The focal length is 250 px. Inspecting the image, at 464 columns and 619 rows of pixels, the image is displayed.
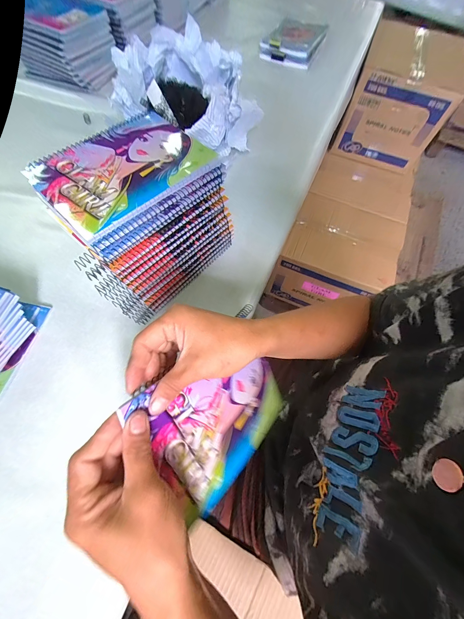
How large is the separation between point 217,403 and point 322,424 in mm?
119

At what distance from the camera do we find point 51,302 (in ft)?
1.33

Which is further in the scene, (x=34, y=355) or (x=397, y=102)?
(x=397, y=102)

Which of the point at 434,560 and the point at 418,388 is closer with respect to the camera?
the point at 434,560

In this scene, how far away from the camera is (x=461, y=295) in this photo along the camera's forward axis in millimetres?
198

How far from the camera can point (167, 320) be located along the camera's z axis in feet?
0.69

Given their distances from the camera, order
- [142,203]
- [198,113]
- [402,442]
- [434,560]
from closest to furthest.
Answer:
[434,560]
[402,442]
[142,203]
[198,113]

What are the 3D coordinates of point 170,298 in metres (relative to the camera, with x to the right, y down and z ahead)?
(-0.098, -0.017, 0.407)

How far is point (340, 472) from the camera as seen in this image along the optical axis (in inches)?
8.53

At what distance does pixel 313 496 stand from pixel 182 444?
13.3 cm

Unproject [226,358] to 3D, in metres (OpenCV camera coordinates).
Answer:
(-0.004, 0.040, 0.208)

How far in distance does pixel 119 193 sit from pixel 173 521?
1.055ft

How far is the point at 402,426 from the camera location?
201mm

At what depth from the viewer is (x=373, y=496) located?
0.585 ft

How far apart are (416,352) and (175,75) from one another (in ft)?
2.62

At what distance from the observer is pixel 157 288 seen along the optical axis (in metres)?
0.38

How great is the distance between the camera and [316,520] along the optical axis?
0.22m

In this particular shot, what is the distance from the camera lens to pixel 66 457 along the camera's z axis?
1.043 ft

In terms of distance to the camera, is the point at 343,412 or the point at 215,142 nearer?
the point at 343,412

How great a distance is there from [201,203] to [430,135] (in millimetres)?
1092

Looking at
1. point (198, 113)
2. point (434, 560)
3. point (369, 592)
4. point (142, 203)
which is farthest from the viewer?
point (198, 113)

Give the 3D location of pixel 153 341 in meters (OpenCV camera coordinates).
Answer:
(-0.066, 0.027, 0.213)

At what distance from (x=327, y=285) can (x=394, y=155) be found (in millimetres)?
623
